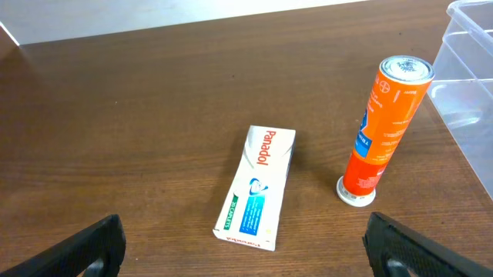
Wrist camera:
Cropping away the half of the image without the white cap at (358, 201), which half would be kept, left or right?
Answer: right
Does dragging the white cap at (358, 201) rightward take it away from the middle of the image?
Answer: yes
